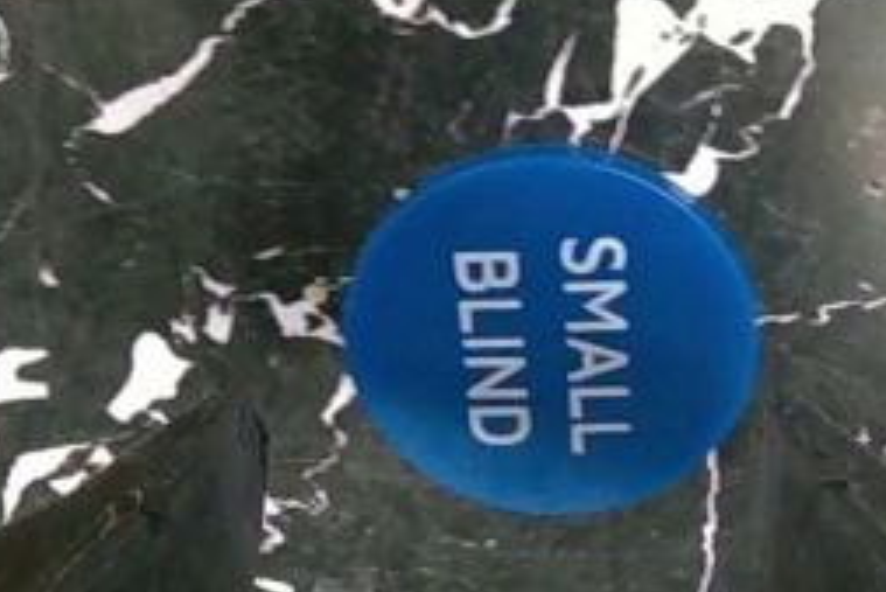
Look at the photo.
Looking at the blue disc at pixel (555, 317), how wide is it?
About 1.9in.
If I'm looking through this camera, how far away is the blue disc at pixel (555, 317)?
That's 6.3in.
